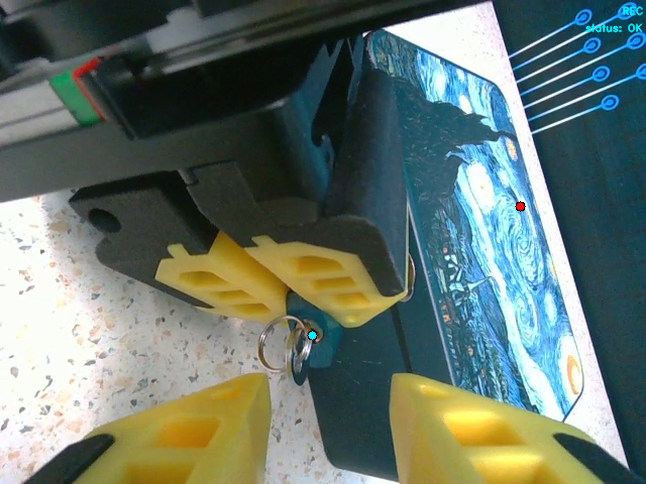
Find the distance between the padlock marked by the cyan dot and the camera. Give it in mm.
107
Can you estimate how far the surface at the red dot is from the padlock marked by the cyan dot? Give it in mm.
143
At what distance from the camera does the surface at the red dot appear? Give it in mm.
197
